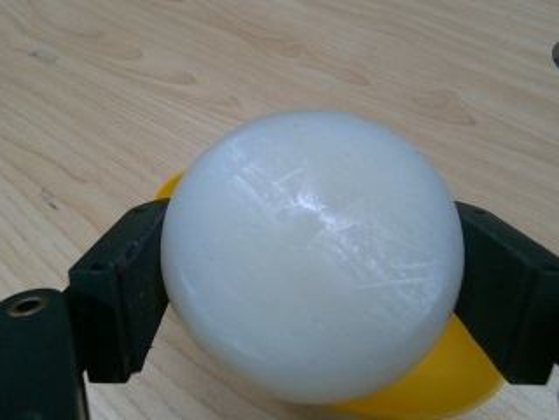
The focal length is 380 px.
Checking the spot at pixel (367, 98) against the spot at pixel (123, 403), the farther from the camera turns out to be the spot at pixel (367, 98).
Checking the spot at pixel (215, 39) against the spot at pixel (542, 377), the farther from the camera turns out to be the spot at pixel (215, 39).
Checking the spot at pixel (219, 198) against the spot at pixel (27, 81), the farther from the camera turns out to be the spot at pixel (27, 81).
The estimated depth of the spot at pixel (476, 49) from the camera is 254 mm.
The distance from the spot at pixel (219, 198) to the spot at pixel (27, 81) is 257 mm.
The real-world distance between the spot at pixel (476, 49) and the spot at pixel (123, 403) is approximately 289 mm.
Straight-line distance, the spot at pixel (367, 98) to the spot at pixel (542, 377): 193 mm.
